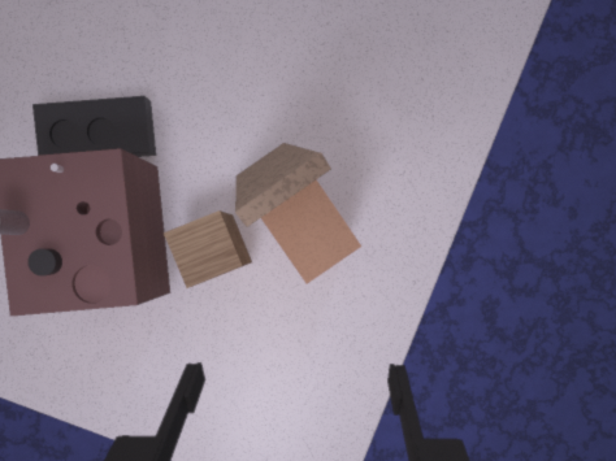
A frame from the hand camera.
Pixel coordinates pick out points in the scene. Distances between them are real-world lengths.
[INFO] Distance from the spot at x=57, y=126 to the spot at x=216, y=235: 21.5 centimetres
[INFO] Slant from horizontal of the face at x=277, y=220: 0°
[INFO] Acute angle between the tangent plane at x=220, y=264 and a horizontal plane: 0°
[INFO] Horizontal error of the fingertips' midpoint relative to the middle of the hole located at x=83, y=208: 21.1 centimetres
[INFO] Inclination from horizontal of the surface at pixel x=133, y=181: 90°
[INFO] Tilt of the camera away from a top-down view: 2°
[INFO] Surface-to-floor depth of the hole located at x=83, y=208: 1.5 centimetres
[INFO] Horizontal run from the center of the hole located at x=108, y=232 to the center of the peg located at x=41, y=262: 5.9 centimetres
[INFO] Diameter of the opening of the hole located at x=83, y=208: 1.2 centimetres
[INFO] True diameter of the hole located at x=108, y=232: 2.3 centimetres
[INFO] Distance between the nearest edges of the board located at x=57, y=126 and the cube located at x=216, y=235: 9.0 centimetres
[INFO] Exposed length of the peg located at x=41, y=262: 0.9 centimetres
